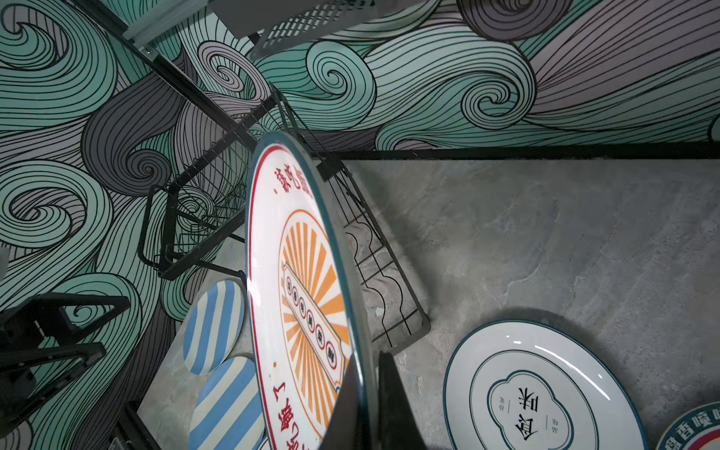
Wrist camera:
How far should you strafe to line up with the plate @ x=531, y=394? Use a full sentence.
The off-center distance of the plate @ x=531, y=394 from the gripper centerline is 21.0 centimeters right.
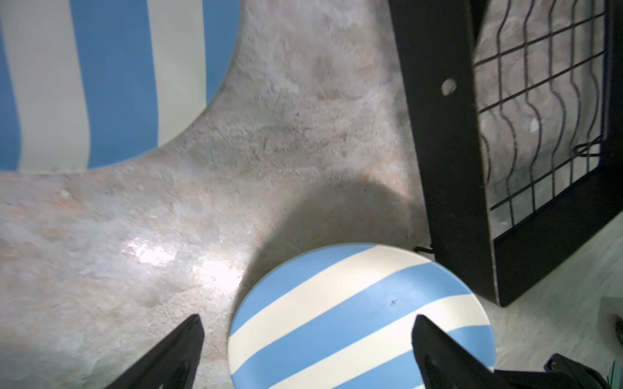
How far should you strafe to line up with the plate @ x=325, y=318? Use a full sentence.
The off-center distance of the plate @ x=325, y=318 from the gripper centerline is 1.4 centimeters right.
